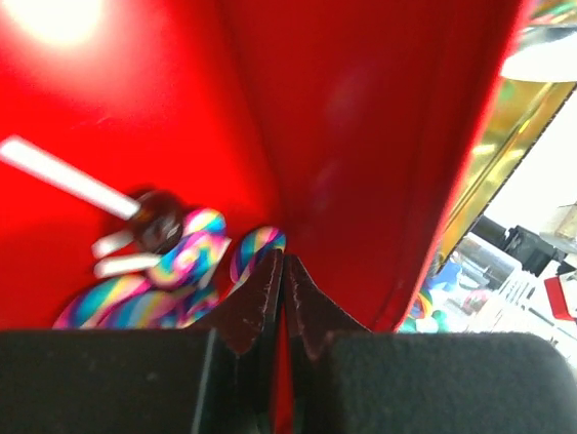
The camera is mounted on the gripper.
1. Can you tell me whether the surface at 42,321 or the surface at 427,363 is closer to the camera?
the surface at 427,363
2. how far away is the surface at 245,333 from the camera in this shot
Give it in mm.
about 75 millimetres
3. What's the camera's distance to the surface at 182,284? Give it in mm.
about 129 millimetres
